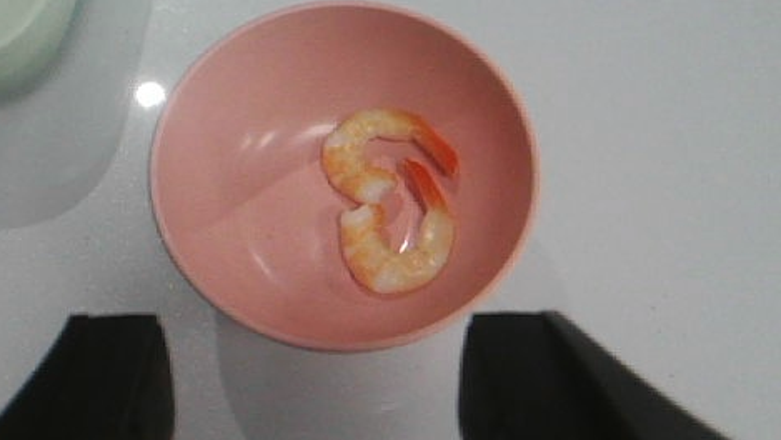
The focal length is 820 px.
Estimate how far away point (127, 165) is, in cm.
35.4
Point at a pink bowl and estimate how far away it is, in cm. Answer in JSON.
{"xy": [247, 207], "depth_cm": 33.0}
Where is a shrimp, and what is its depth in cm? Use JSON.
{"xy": [385, 269], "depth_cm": 31.3}
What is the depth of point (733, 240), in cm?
32.8
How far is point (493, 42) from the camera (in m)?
0.376
